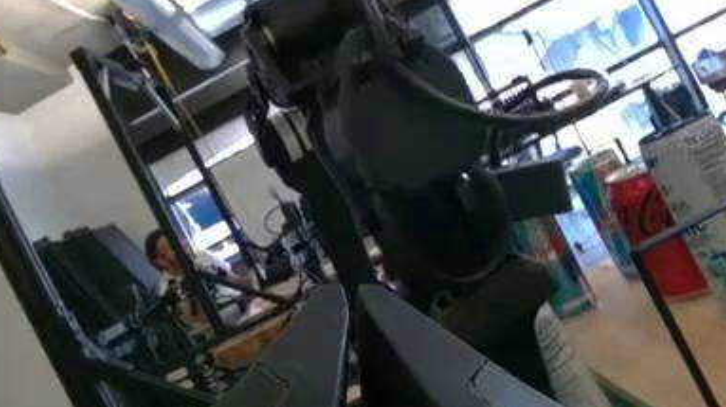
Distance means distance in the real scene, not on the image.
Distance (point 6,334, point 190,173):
1.351 meters
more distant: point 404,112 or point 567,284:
point 567,284
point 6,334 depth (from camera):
3.130 meters
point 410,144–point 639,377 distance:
0.293 meters
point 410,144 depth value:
0.271 meters
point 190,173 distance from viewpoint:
3.662 meters
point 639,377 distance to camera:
0.452 meters
